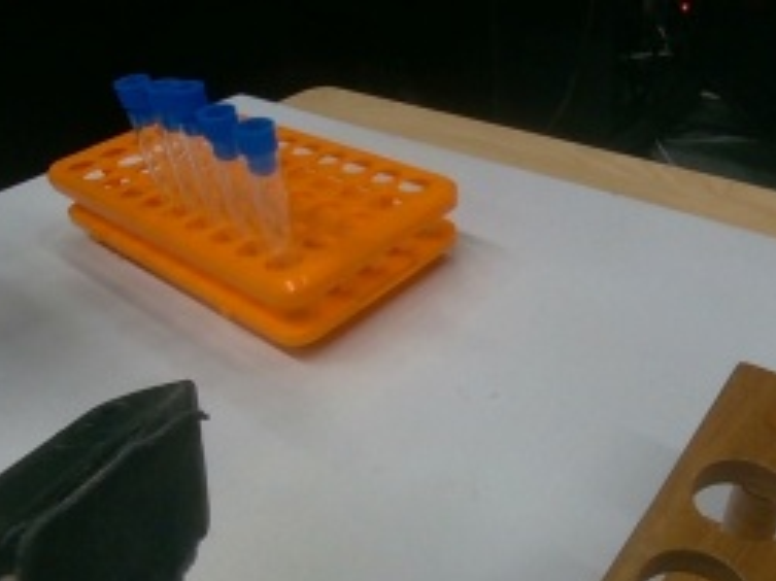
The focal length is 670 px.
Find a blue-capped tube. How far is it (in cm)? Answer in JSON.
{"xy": [258, 131], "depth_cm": 26.7}
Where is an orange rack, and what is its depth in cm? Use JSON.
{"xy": [369, 205], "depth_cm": 34.9}
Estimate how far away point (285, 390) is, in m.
0.315
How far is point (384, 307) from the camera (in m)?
0.359
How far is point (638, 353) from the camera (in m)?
0.317
